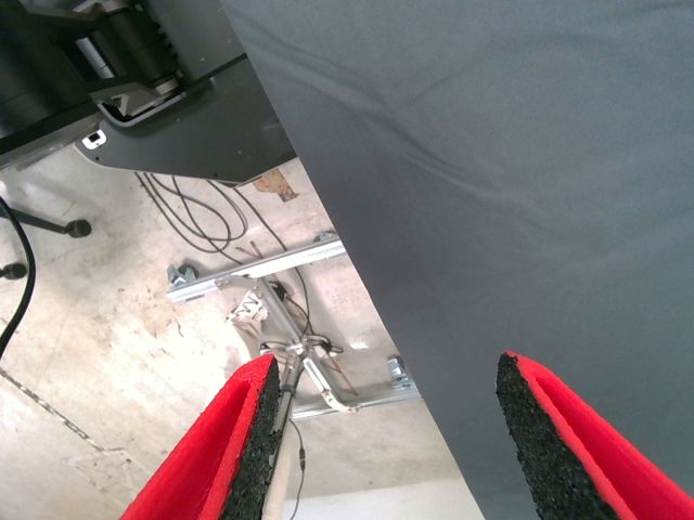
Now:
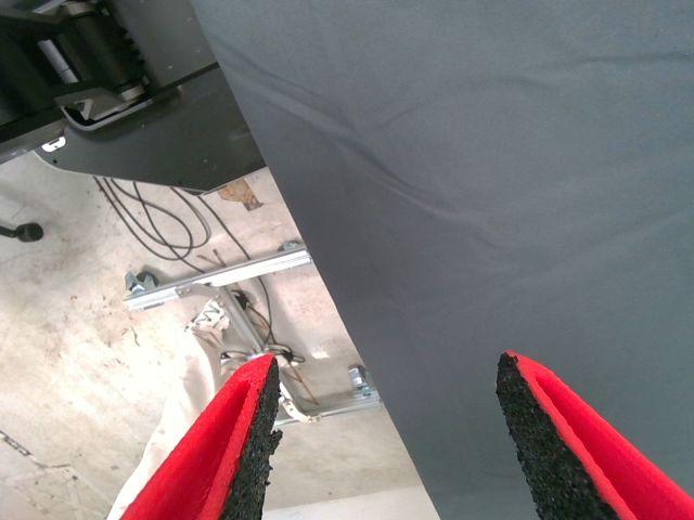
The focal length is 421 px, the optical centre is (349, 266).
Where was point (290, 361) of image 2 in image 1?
[328, 351]
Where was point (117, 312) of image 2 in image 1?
[161, 304]
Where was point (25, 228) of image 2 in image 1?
[74, 224]
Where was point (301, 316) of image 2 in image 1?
[339, 307]
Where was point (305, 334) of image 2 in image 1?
[343, 324]
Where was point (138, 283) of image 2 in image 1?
[179, 275]
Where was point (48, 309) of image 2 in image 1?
[98, 301]
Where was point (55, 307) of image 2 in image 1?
[105, 299]
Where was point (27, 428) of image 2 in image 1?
[85, 413]
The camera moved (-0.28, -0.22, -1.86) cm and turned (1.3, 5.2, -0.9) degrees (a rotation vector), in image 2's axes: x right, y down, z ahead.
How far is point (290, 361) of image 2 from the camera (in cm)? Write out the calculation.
Match in image 1: (328, 351)
Lens distortion: small
With the camera's turn undone = (328, 351) rotated by (-1.3, -5.2, 0.9) degrees = (288, 361)
Parallax in x = 288 - 290 = -2 px, too small to triangulate
Depth ≈ 165.8 cm
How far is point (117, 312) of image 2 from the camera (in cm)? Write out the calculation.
Match in image 1: (161, 304)
Lens distortion: small
With the camera's turn undone = (161, 304) rotated by (-1.3, -5.2, 0.9) degrees = (112, 312)
Parallax in x = 112 - 117 = -5 px, too small to triangulate
Depth ≈ 158.4 cm
